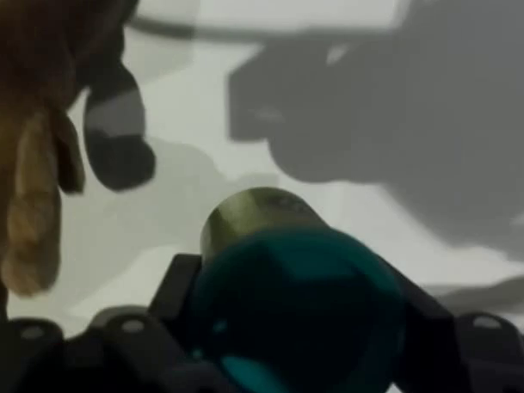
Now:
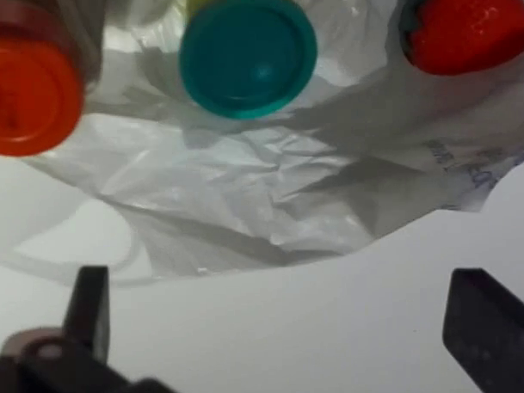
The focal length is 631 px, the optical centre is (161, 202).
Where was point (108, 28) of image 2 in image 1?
out of view
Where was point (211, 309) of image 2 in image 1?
out of view
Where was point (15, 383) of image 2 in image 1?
on the gripper
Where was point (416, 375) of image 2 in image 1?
out of view
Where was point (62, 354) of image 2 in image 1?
on the gripper
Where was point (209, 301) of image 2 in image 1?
out of view
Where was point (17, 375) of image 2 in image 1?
on the gripper
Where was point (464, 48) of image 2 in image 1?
out of view
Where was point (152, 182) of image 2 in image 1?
out of view
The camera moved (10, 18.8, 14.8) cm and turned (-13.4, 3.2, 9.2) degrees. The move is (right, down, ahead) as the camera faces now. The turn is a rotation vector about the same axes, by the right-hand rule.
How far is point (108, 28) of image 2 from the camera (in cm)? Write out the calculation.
In image 1: out of view, so can't triangulate
Estimated depth ≈ 27.3 cm
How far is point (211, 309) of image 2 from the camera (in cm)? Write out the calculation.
In image 1: out of view, so can't triangulate
Estimated depth ≈ 42.2 cm
